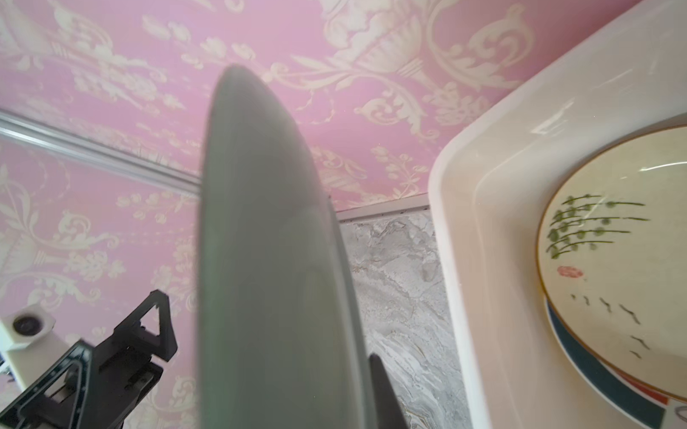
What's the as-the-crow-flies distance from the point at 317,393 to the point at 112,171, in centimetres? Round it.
73 centimetres
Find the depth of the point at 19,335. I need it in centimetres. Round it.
27 centimetres
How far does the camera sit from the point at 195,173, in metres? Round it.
0.67 metres
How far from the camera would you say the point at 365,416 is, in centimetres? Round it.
7 centimetres
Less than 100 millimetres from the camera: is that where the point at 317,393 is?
Yep
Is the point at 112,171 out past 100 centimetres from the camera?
Nope
